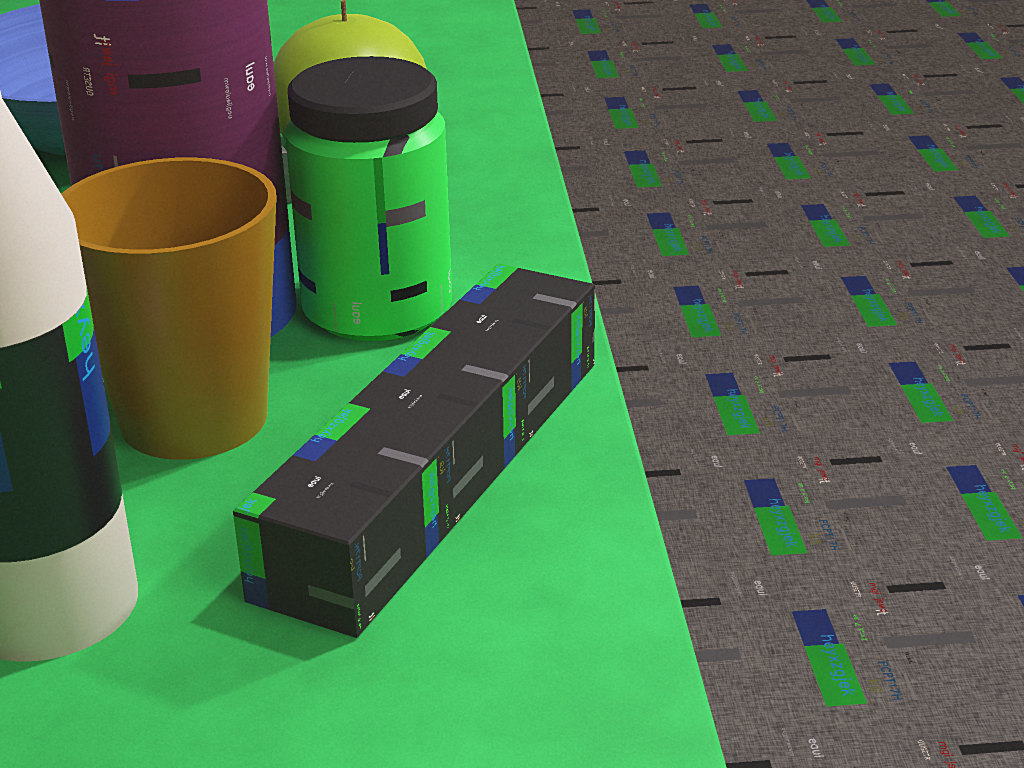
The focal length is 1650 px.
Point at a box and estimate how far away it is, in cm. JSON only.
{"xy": [414, 450], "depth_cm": 56.0}
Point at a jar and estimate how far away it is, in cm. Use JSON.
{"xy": [369, 196], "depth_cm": 66.1}
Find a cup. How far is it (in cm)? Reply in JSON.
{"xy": [180, 299], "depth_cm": 58.3}
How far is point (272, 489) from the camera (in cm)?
54.2
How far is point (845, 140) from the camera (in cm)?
297.9
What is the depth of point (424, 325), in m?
0.702
